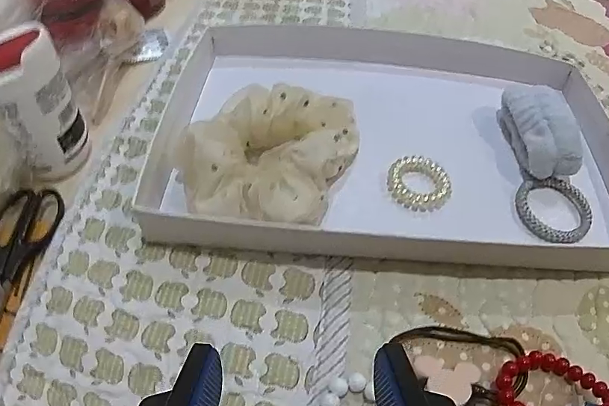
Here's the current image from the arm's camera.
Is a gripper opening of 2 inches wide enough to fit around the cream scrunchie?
Nope
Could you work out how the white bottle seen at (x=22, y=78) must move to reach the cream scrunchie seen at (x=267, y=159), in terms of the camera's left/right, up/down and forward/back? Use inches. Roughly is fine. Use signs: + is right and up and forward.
[6, -2, 1]
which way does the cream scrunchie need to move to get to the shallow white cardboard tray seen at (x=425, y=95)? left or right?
right
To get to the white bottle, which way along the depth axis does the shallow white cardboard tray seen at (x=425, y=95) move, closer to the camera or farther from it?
closer
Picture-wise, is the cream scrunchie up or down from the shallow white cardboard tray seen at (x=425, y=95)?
down
